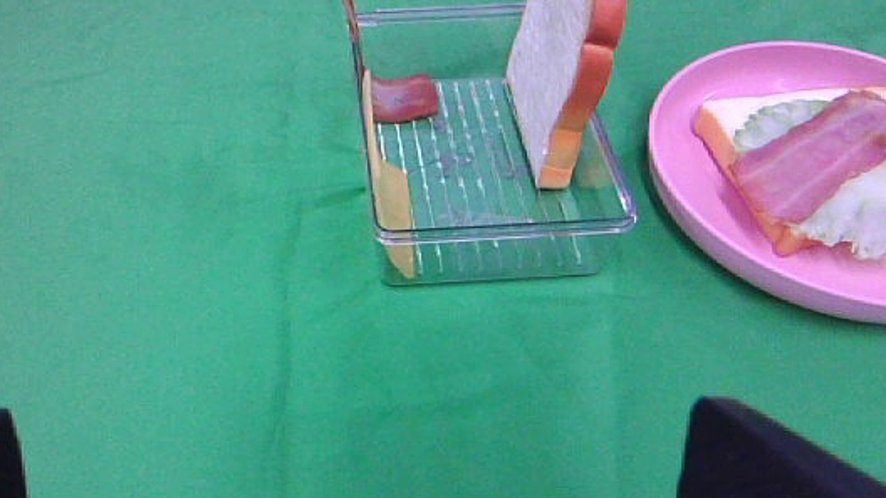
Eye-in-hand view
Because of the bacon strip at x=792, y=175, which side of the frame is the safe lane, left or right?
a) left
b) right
a
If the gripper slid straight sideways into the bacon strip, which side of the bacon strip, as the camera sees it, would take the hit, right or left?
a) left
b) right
a
